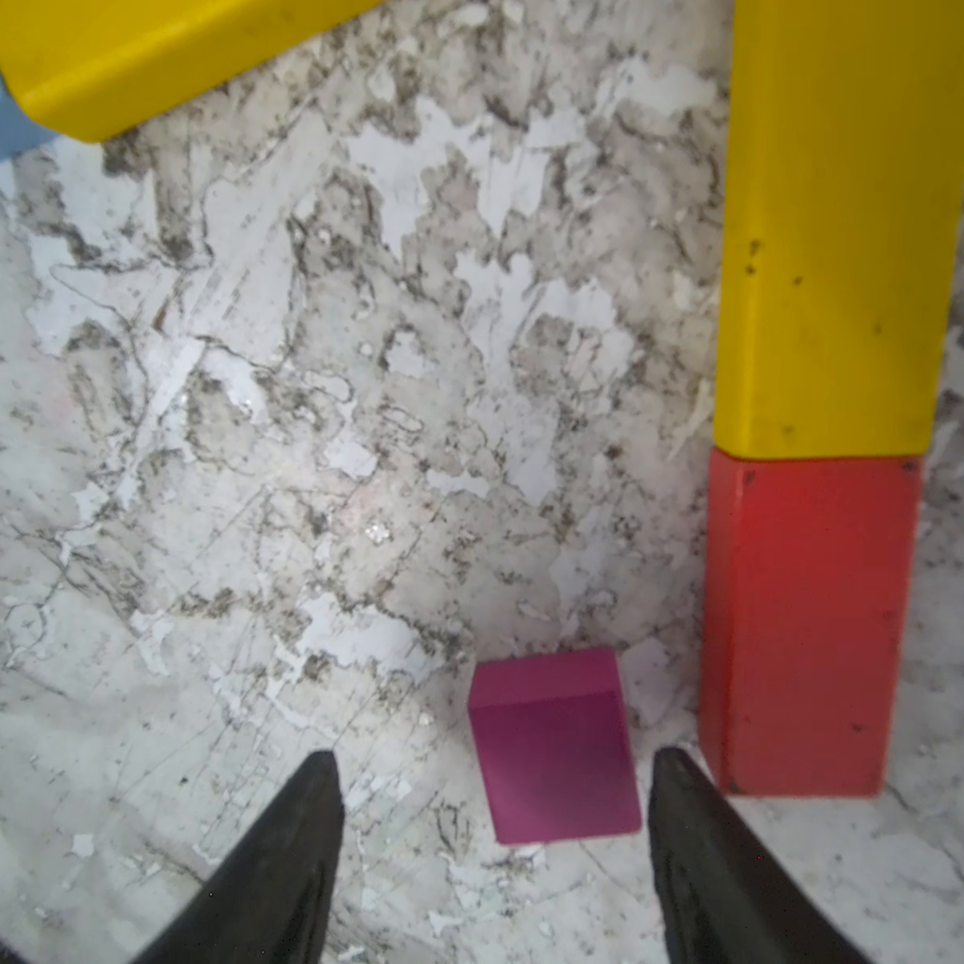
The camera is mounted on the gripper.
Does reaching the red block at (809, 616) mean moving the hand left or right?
right
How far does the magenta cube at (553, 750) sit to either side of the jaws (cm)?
right 1.3 cm
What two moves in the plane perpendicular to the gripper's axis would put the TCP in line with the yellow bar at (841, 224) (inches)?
right 2.1 in; up 3.3 in
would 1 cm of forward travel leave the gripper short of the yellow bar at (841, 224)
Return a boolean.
true
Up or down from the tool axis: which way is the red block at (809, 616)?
up
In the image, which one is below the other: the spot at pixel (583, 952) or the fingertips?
the spot at pixel (583, 952)
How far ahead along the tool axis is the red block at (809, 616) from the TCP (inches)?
about 0.4 in
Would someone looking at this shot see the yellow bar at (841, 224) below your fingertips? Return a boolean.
false
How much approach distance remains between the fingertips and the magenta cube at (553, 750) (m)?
about 0.009 m
